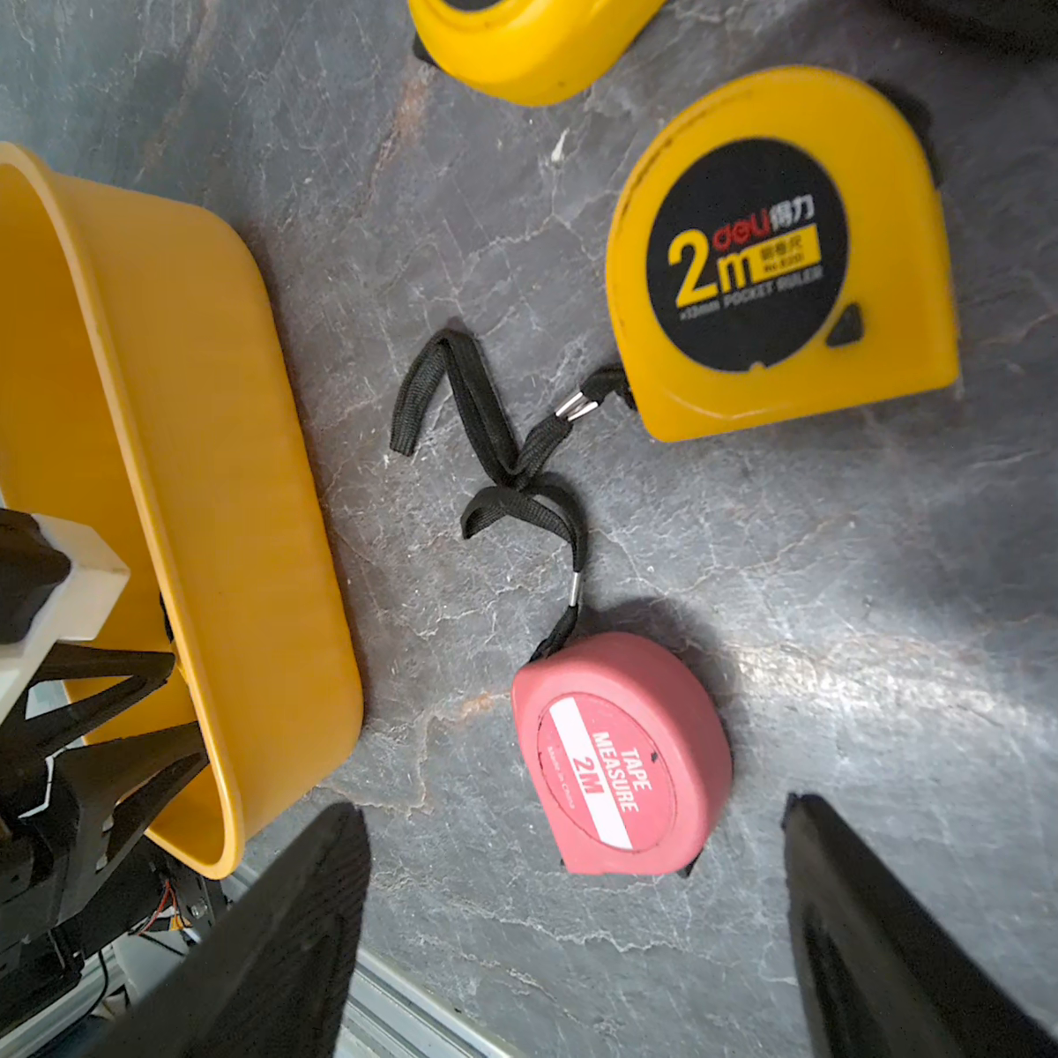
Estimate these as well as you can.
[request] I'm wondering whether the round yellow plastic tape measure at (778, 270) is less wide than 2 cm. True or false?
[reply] false
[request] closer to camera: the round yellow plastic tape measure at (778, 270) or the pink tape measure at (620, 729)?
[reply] the round yellow plastic tape measure
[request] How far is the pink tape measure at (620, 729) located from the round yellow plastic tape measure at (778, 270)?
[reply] 106 mm
